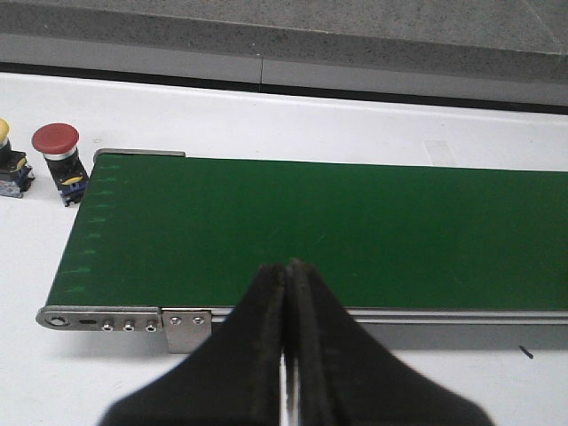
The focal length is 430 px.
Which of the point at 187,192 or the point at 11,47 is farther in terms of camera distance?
the point at 11,47

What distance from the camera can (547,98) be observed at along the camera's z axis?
60.9cm

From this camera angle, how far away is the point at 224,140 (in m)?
0.519

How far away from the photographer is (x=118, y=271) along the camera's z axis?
1.033ft

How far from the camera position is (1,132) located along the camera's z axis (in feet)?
1.270

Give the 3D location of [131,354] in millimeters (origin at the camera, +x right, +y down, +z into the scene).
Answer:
(-120, 126, 344)

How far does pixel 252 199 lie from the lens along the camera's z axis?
0.374m

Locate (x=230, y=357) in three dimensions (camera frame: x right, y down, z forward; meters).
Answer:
(-0.009, 0.027, 0.072)

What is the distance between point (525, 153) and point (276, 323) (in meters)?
0.569

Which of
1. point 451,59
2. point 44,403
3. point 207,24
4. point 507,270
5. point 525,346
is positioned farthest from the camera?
point 451,59

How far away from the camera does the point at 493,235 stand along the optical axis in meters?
0.371

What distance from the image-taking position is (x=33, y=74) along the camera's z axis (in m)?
0.563

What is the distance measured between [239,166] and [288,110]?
0.197 m

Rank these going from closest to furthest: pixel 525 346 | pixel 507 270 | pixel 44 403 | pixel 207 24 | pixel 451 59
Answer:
pixel 44 403 → pixel 507 270 → pixel 525 346 → pixel 207 24 → pixel 451 59

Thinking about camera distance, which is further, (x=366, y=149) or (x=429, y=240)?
(x=366, y=149)

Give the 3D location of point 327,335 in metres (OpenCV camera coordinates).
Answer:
(0.008, 0.025, 0.078)

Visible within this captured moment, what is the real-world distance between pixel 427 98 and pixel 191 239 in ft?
1.357

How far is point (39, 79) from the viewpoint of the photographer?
557mm

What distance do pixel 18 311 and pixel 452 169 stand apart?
401mm

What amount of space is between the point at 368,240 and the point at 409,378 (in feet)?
0.962

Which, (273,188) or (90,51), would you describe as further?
(90,51)

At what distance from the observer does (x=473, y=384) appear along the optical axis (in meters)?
0.354

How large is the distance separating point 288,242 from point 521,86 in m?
0.438
